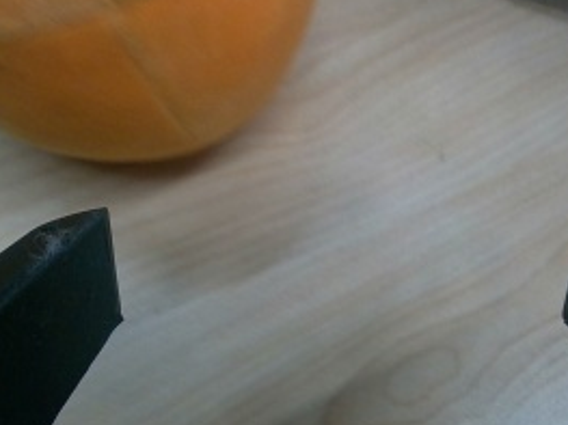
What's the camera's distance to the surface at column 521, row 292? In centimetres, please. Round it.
15 cm
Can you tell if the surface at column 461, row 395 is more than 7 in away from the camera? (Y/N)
N
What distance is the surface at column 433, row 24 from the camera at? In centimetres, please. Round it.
21 cm
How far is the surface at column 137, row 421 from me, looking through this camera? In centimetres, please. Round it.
13 cm
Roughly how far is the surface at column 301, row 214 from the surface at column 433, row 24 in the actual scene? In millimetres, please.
113 mm
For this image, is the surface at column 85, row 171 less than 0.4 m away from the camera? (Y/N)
Y
